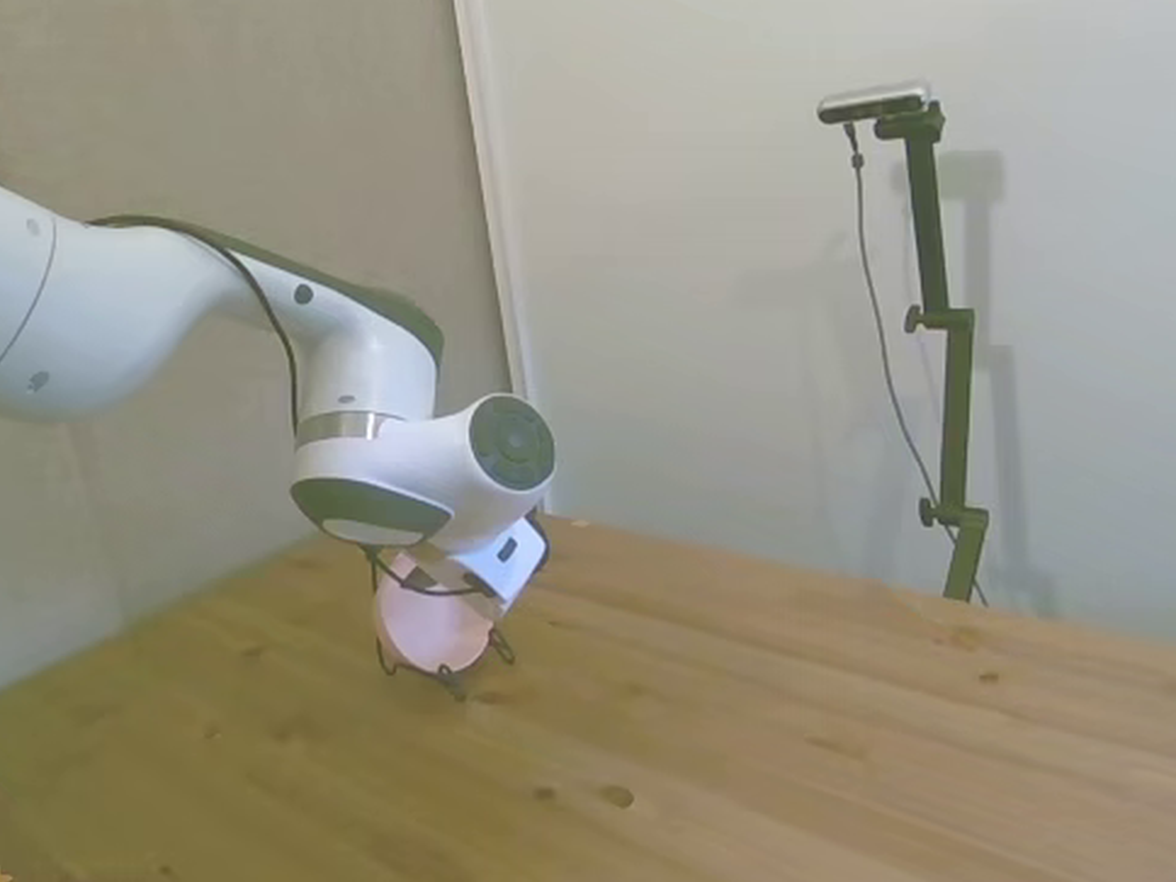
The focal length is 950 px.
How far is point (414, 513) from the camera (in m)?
0.65
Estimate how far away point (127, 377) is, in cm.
50.4
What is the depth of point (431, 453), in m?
0.63
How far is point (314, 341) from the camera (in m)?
0.68
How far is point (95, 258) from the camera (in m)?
0.49
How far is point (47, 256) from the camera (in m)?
0.46
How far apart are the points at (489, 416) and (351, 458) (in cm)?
9.5
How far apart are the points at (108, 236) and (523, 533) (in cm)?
39.9
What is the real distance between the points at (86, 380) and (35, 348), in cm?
3.1
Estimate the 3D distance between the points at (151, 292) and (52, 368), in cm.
6.8
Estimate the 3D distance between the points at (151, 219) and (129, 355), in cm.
10.6
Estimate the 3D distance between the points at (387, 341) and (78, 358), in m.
0.23
